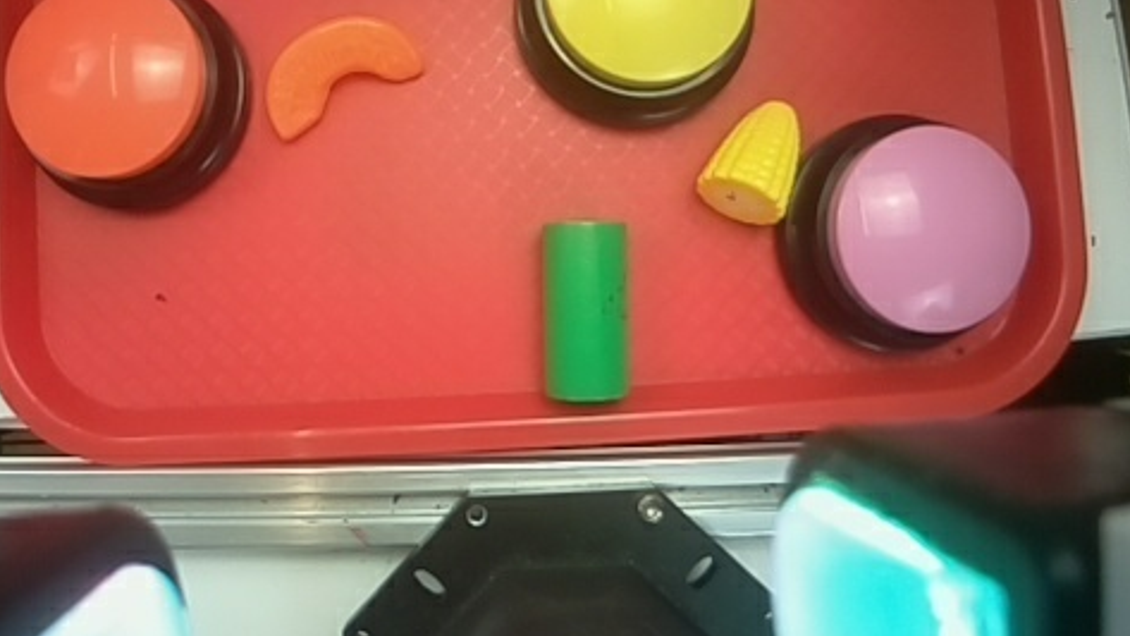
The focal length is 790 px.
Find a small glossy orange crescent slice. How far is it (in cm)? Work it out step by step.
Pixel: (340, 70)
Endpoints: (266, 103), (402, 33)
Size in the image = √((402 − 266)² + (103 − 33)²) = 153 px
Real size ≈ 5.7 cm
Distance from the camera = focal length × real size / size in the image = 790 × 5.7 / 153 = 29.4 cm
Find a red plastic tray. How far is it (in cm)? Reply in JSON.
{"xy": [53, 383], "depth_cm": 28.5}
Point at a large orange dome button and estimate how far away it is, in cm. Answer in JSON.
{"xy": [118, 87], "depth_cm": 26.7}
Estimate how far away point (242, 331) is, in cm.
29.2
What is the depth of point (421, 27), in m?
0.300
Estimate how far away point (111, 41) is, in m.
0.267
